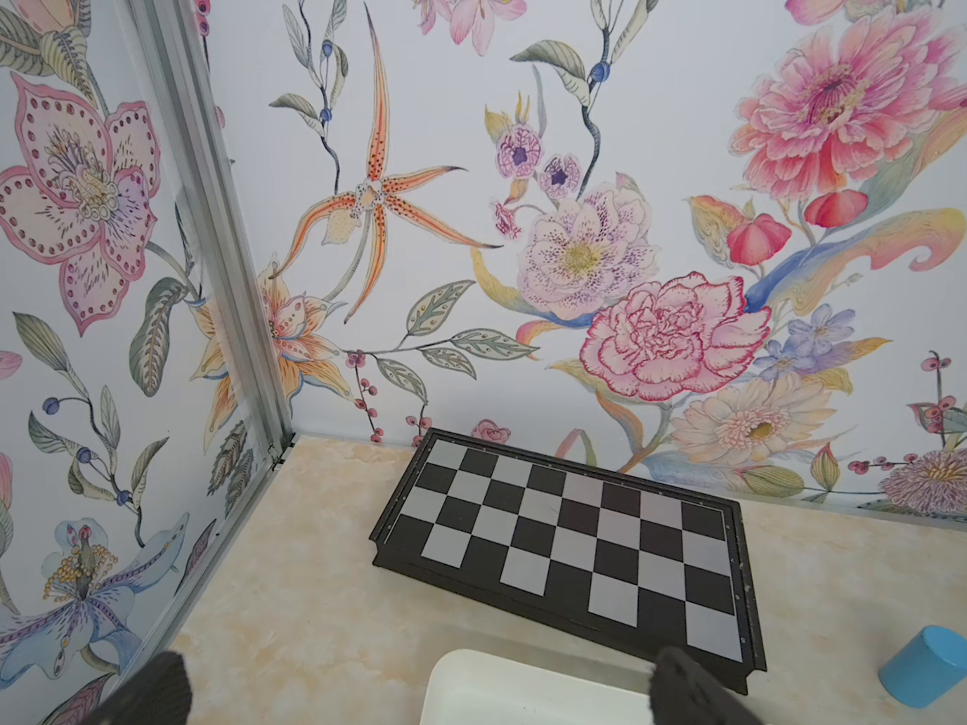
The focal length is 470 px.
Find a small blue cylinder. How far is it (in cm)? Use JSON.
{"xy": [941, 657], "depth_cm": 31.9}
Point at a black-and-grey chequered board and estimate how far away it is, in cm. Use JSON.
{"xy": [608, 554], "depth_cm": 41.0}
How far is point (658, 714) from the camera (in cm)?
9.4
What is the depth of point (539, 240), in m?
0.43
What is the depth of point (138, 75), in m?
0.38
